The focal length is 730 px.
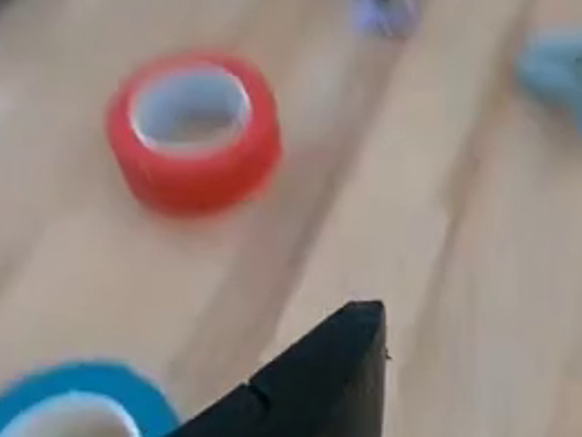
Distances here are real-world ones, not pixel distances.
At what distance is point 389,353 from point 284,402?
17.4 cm

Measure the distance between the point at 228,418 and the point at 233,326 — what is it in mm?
184

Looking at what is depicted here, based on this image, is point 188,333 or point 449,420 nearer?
point 449,420

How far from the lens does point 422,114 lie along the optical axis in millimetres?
296

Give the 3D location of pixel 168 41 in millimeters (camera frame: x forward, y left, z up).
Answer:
(332, 52, 79)

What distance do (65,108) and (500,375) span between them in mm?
204

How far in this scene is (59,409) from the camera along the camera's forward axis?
218 mm

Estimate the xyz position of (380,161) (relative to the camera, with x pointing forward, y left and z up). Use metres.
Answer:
(0.285, -0.036, 0.023)

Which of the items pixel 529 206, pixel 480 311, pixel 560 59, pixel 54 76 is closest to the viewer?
pixel 480 311

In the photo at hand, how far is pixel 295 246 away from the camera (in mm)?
267

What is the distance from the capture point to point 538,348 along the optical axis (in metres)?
0.235

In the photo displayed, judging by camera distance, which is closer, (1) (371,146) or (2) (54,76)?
(1) (371,146)

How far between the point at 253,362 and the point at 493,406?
0.080 m

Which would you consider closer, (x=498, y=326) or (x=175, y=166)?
(x=498, y=326)

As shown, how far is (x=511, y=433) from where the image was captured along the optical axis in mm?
221

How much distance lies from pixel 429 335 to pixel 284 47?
0.491 ft

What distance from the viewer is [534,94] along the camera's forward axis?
29.6 centimetres

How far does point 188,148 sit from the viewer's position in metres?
0.266

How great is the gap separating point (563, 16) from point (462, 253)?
0.462 feet

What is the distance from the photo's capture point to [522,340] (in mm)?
237

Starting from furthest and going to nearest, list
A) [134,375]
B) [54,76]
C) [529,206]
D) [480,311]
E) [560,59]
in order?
[54,76]
[560,59]
[529,206]
[480,311]
[134,375]

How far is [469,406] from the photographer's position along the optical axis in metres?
0.227

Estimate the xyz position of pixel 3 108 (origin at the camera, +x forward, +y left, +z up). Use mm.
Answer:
(317, 115, 45)
